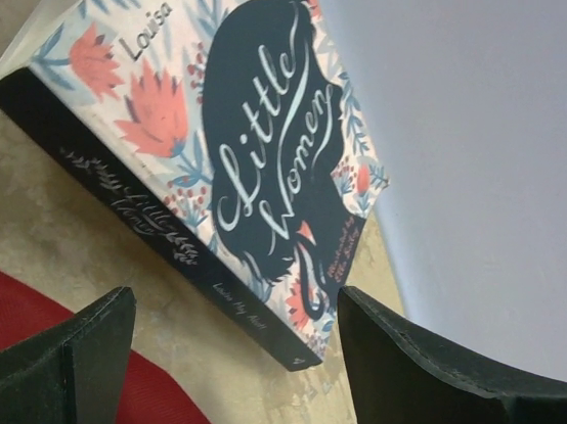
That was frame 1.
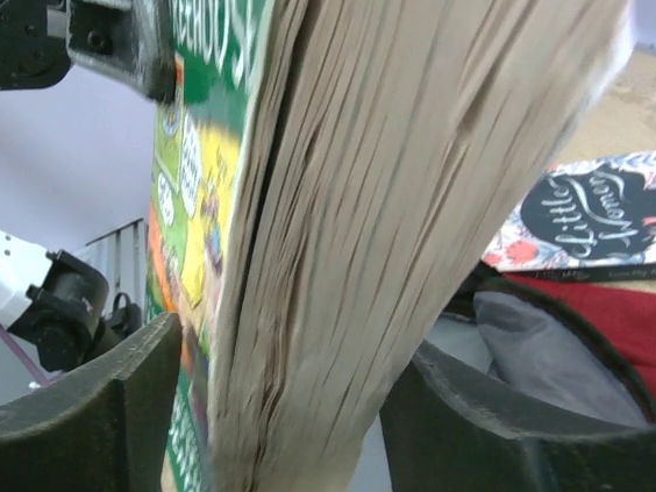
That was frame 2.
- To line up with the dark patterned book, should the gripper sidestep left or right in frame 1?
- Left.
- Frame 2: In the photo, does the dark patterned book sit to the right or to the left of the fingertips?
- Right.
